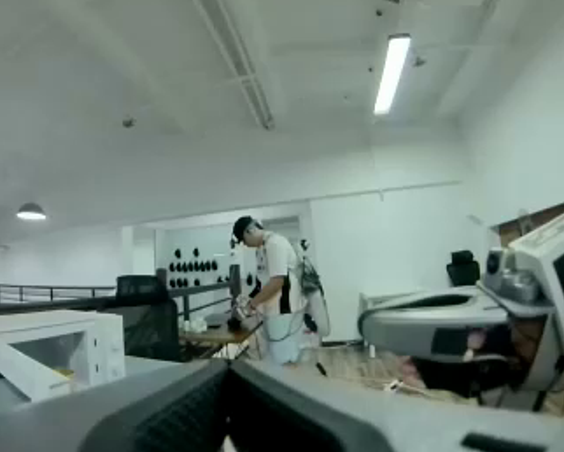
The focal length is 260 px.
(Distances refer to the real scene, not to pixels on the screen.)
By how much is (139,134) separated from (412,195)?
450.3 centimetres

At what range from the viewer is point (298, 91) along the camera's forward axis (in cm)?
351.0

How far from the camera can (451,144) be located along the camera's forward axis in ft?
12.734

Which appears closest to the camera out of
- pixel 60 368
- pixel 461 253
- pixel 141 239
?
pixel 60 368

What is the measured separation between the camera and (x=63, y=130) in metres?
3.248

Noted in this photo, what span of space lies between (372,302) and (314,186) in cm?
185.1

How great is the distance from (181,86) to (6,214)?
542.7 cm

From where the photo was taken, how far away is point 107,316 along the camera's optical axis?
0.695 metres

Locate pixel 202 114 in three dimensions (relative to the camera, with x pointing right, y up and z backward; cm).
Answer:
(-119.1, 174.1, -377.9)

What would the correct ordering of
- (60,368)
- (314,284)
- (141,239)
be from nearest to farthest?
(60,368) → (314,284) → (141,239)

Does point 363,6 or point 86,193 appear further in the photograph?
point 86,193

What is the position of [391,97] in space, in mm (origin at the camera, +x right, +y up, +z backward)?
(1269, 1439, -2800)

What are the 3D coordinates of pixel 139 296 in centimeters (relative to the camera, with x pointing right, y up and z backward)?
(-78.5, -40.2, -130.2)

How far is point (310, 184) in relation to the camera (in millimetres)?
3996

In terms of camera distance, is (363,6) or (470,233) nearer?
(363,6)

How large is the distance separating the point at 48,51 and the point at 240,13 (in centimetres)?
215.3

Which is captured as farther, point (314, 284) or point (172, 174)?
point (172, 174)

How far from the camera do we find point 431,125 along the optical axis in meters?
3.940

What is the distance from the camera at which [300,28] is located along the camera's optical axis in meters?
2.425

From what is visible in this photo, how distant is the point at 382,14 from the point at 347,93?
4.418 feet

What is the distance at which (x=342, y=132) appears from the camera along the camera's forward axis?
13.248 feet

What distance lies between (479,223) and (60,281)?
7683 mm

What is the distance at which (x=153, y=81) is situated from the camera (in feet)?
9.278
